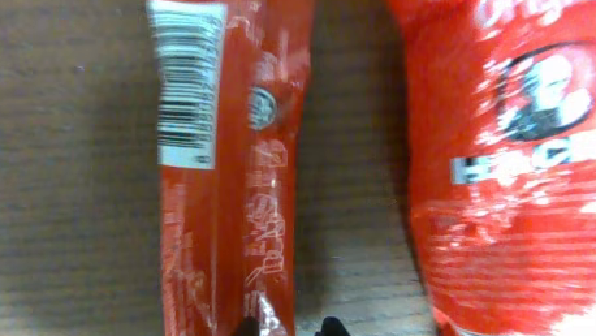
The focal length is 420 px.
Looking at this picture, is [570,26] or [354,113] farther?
[354,113]

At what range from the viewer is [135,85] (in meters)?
0.092

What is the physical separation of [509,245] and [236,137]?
58mm

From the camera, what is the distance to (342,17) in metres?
0.097

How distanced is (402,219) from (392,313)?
24mm

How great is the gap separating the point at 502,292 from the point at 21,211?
104mm

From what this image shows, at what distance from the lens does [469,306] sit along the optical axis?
86 mm

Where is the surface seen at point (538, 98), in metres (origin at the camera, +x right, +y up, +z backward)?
(0.042, 0.012, -0.075)

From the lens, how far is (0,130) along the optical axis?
0.090m

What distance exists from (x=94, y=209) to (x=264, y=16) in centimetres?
5.7

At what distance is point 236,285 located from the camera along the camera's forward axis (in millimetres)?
90

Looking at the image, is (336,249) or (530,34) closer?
(530,34)

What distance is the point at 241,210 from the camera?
0.291 feet

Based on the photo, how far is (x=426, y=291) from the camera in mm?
105

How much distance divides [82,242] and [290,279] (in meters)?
0.048

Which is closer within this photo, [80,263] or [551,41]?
[551,41]

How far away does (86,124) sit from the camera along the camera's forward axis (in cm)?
9.2

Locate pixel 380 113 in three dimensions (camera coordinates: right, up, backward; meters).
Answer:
(0.019, 0.012, -0.100)

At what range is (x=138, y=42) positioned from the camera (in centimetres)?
9.2

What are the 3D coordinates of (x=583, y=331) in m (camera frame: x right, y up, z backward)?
(0.054, -0.031, -0.079)
